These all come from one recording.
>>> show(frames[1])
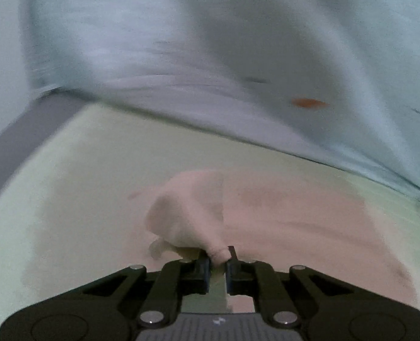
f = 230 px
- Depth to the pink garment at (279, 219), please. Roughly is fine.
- 34 cm.
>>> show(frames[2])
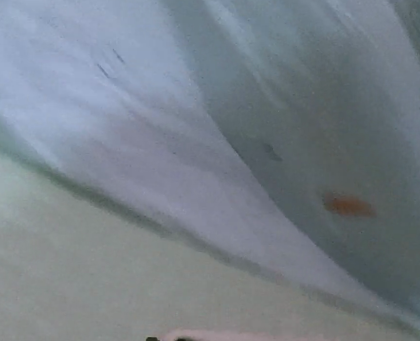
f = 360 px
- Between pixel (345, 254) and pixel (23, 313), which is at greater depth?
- Pixel (345, 254).
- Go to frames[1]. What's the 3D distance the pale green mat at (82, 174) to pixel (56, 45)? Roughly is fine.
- 41 cm.
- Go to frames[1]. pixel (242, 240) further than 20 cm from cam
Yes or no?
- Yes.
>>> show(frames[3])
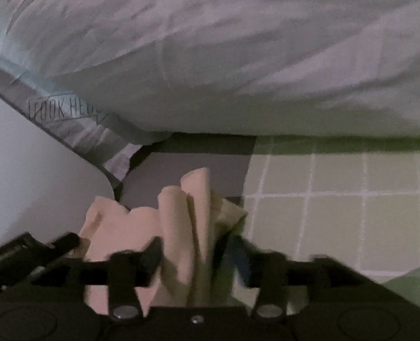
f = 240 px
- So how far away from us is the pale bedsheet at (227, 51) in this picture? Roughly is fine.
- 12 cm.
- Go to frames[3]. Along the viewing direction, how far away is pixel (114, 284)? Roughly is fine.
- 7 cm.
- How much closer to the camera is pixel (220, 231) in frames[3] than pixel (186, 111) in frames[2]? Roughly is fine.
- 24 cm.
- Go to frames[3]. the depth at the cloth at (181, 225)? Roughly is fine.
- 12 cm.
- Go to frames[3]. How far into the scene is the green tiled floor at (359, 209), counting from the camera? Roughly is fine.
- 12 cm.
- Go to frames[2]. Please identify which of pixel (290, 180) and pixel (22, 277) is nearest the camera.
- Pixel (22, 277).
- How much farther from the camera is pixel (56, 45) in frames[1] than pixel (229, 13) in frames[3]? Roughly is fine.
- 32 cm.
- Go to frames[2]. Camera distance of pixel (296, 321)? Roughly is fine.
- 37 cm.
